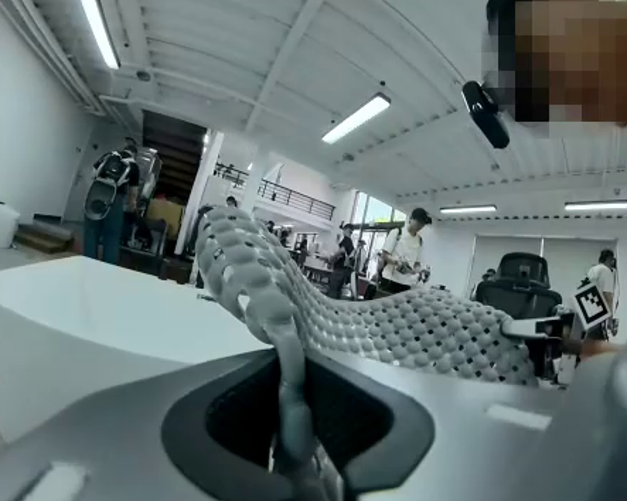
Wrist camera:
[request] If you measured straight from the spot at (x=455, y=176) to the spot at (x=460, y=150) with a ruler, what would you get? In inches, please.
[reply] 40.2 in
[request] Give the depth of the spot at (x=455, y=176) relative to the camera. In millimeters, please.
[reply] 4103 mm
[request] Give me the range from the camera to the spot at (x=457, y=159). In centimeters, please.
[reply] 346.8 cm
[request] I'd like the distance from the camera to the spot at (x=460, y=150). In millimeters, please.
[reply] 3207 mm
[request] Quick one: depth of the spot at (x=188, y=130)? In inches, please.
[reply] 143.5 in
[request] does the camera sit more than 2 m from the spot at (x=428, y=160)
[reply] Yes
